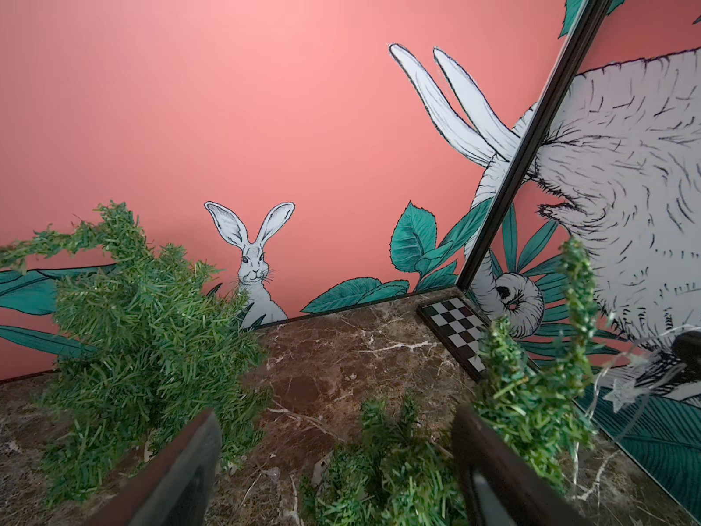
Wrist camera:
[request] what is distance between pixel [320, 197] and pixel [46, 75]
I need it in centimetres.
[reply] 41.7 cm.
[request] Which is the more distant of pixel [268, 285] and pixel [46, 75]?
[reply] Pixel [268, 285].
[request] Give me the range from the camera to pixel [320, 197]. I need it in centimetres.
[reply] 60.2 cm.
[request] Estimate how far from the lens pixel [385, 30] is. I need it in centimetres.
[reply] 49.0 cm.
[request] Where along the depth axis is pixel [270, 93], counting from the camera in centimetres?
[reply] 45.8 cm.
[request] How far apart are pixel [285, 431] and pixel [344, 327] in real space, point to point in centimetres?
[reply] 26.7 cm.
[request] Checking: how far is pixel [285, 431] from my camera right now in centimetres?
[reply] 51.6 cm.
[request] Is it more than 40 cm from the camera to pixel [344, 327]? (yes/no)
[reply] Yes.
